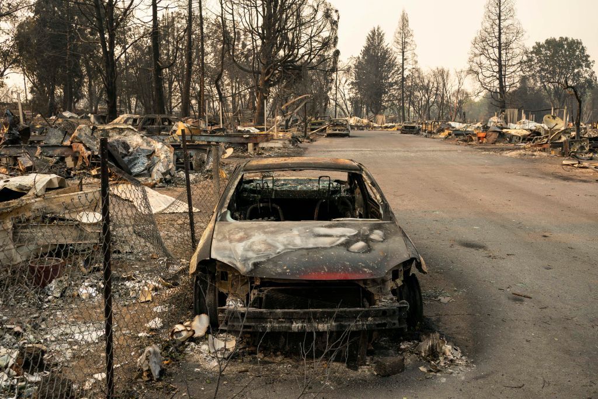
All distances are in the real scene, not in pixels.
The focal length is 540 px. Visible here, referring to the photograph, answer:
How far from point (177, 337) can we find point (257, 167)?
1.99 metres

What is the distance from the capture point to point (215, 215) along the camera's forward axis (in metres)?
4.73

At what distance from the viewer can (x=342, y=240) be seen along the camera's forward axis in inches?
166

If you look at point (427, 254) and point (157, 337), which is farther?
point (427, 254)

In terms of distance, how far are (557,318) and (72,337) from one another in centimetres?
401

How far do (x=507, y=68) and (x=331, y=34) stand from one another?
88.8 ft

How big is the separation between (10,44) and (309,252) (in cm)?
4685

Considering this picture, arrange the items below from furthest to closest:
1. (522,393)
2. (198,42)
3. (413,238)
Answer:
(198,42) → (413,238) → (522,393)

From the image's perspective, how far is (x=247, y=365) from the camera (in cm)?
377

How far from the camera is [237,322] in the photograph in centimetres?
360

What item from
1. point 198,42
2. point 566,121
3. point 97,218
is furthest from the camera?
point 198,42

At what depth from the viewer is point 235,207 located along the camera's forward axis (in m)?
5.41

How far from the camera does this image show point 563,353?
3.99 metres

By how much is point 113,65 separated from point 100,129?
38.8ft

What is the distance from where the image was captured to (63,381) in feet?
10.8

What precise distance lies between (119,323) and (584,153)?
786 inches

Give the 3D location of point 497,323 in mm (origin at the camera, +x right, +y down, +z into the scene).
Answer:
(1698, 1057, 4594)

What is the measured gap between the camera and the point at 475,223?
8.80m

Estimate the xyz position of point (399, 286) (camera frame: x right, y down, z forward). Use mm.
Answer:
(774, 668, 4133)

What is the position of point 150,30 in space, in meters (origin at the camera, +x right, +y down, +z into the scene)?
(-7.96, -9.07, 28.83)

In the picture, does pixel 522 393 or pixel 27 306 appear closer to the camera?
pixel 522 393

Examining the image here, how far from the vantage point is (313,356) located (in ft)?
11.7

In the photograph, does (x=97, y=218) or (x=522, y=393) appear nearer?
(x=522, y=393)
